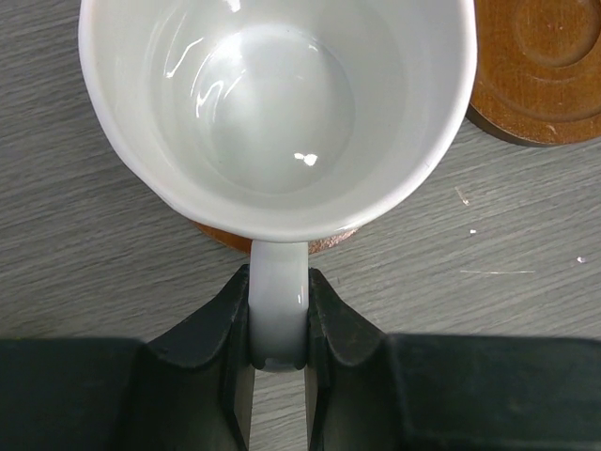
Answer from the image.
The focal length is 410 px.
The spot at pixel [14, 147] lies at roughly 176 millimeters from the camera.
The spot at pixel [475, 192] lies at roughly 194 millimeters from the camera.
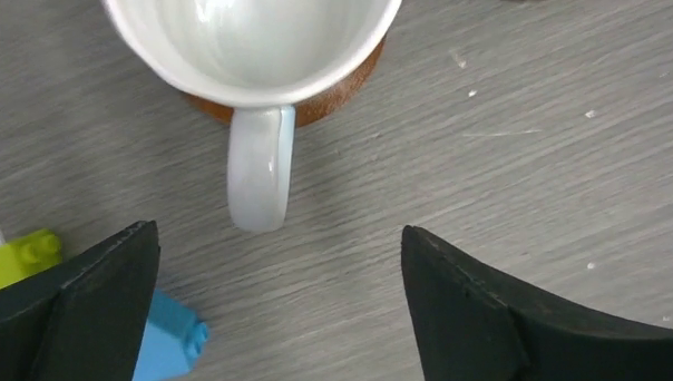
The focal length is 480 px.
The spot at pixel [225, 298] lies at roughly 239 millimeters from the camera.
The spot at pixel [587, 158] lies at roughly 239 millimeters from the camera.
